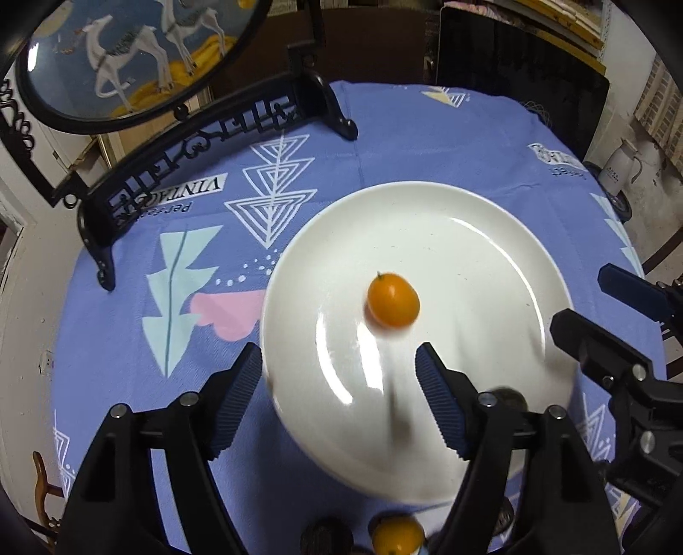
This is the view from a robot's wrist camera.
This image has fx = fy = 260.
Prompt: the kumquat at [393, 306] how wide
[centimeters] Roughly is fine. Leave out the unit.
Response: 4

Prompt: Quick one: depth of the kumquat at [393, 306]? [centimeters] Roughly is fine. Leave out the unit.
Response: 17

